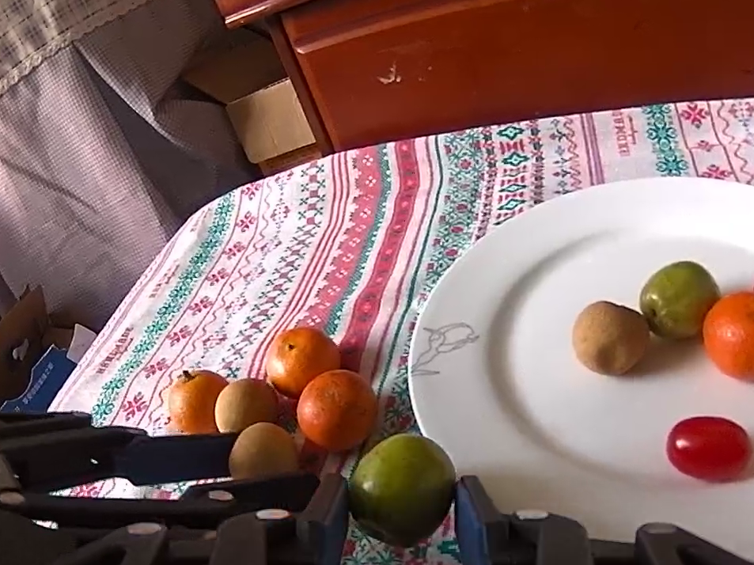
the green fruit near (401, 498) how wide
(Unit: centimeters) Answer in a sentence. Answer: The real-world width of the green fruit near (401, 498) is close to 2.5 centimetres.
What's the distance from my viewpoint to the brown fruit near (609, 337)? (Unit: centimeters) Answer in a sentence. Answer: The z-distance from the camera to the brown fruit near (609, 337) is 19.4 centimetres.
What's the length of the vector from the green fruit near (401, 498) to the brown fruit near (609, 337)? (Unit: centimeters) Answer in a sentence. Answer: The 3D distance between the green fruit near (401, 498) and the brown fruit near (609, 337) comes to 9.9 centimetres.
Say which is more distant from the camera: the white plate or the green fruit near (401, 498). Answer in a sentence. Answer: In terms of distance to the camera, between the white plate and the green fruit near (401, 498) the larger belongs to the white plate.
